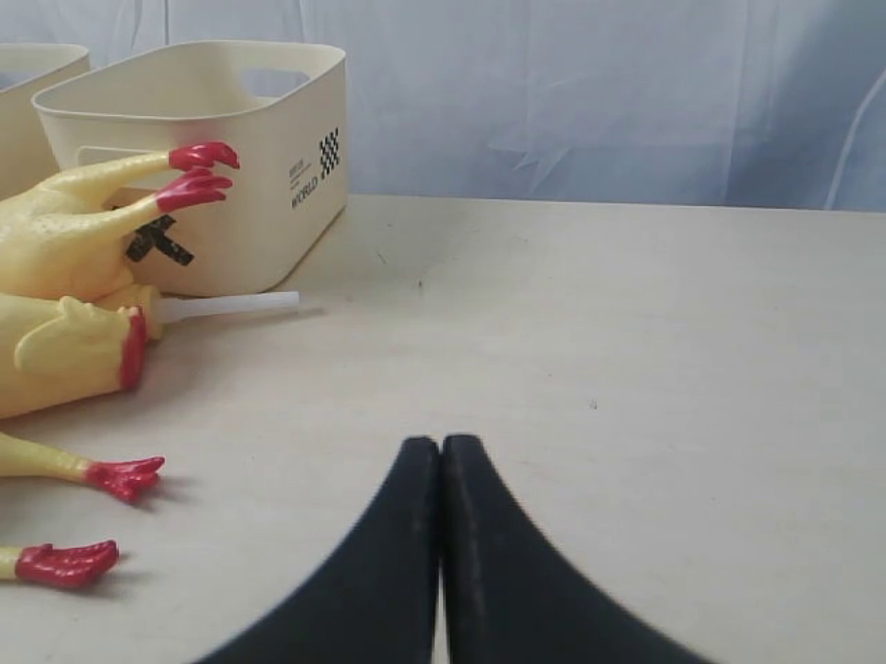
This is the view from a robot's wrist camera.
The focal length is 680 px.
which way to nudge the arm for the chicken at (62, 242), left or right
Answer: Easy: left.
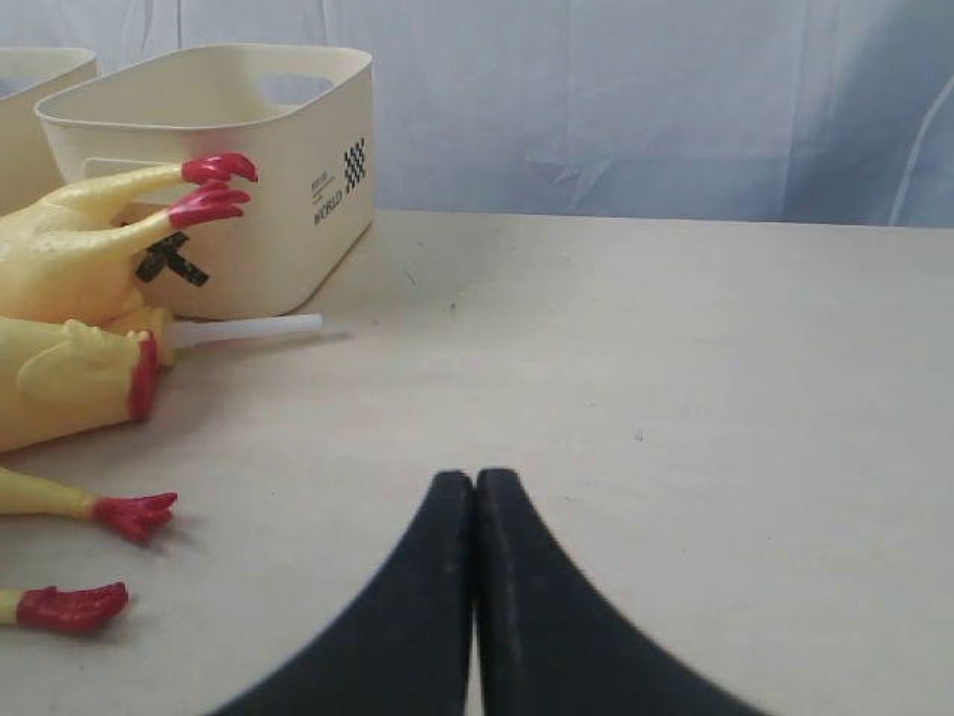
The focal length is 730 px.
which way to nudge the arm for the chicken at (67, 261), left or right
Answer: Easy: left.
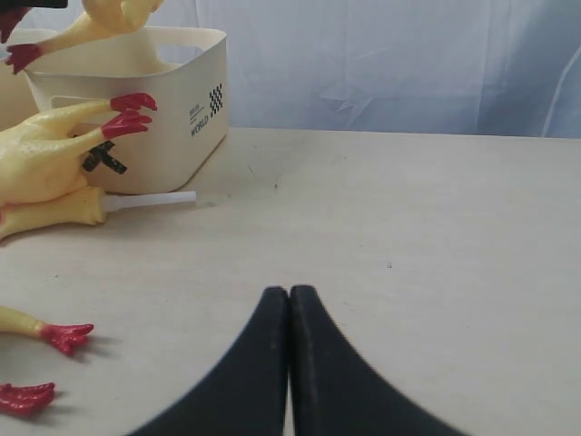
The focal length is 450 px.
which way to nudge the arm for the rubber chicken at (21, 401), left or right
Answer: Easy: left.
